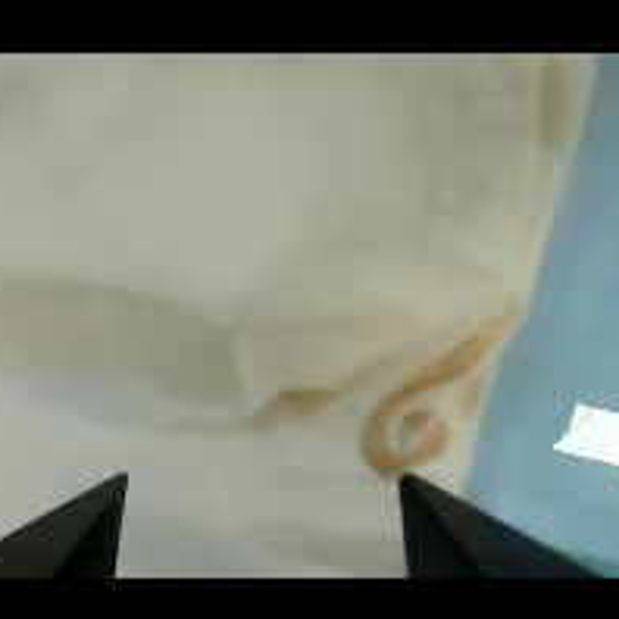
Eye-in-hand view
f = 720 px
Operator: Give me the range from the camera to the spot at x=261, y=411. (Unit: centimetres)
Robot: Roughly 23 cm.
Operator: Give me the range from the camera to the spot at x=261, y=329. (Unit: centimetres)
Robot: Roughly 22 cm.
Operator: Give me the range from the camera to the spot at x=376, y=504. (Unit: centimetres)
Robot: Roughly 24 cm.
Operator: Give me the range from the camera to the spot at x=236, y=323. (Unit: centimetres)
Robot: Roughly 22 cm.
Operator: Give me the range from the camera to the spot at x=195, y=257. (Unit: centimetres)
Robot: Roughly 21 cm.
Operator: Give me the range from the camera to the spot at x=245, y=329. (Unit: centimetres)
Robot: Roughly 22 cm.
